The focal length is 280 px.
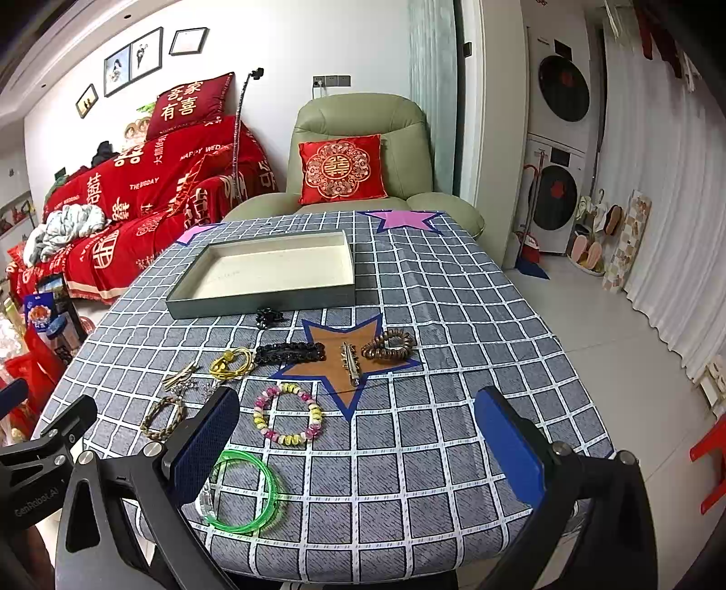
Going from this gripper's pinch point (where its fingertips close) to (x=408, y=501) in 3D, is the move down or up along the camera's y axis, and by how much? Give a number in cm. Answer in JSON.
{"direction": "down", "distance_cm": 11.7}

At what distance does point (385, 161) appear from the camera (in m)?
1.253

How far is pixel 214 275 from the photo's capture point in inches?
18.52

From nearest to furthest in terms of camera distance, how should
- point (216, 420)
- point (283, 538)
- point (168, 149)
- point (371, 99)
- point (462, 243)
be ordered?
point (216, 420) → point (283, 538) → point (462, 243) → point (371, 99) → point (168, 149)

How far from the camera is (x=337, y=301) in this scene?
383 millimetres

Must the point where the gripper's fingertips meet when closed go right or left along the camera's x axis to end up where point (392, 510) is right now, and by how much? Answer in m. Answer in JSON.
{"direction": "right", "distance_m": 0.028}

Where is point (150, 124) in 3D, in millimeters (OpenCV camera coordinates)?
(-1467, -1329, 1249)

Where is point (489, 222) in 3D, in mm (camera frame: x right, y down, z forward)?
(729, -478, 1341)

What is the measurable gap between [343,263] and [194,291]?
0.272 m

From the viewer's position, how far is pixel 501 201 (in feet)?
4.156

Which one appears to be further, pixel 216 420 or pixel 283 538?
pixel 283 538

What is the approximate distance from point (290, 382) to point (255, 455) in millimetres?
91

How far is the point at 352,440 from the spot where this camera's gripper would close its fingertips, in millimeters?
129

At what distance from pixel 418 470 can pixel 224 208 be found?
1.218 meters

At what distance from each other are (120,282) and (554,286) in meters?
2.667

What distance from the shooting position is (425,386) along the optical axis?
0.277 metres

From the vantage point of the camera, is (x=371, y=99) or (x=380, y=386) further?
(x=371, y=99)

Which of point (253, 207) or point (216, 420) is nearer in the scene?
point (216, 420)

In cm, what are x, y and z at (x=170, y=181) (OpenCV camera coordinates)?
(-123.2, -85.7, 141.2)

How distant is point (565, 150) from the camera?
1249mm

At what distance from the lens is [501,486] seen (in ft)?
0.595

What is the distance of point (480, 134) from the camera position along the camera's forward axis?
1.054 m

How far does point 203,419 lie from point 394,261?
0.450 meters

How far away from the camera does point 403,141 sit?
126.2 centimetres

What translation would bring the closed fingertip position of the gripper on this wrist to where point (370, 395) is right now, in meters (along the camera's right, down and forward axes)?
(0.013, 0.050, 0.142)

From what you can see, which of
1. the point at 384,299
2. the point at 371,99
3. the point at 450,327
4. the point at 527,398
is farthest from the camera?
the point at 371,99

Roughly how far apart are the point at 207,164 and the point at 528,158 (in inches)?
67.54
